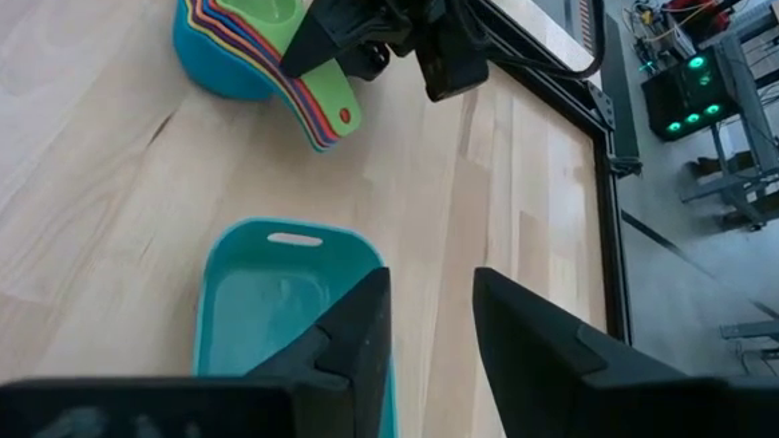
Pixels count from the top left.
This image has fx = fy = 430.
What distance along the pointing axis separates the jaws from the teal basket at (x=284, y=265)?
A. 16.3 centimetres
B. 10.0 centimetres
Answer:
A. 16.3 centimetres
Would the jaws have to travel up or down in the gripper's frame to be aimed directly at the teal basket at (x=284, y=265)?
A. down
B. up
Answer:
A. down
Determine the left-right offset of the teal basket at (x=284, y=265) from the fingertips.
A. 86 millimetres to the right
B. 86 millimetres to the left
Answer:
B. 86 millimetres to the left
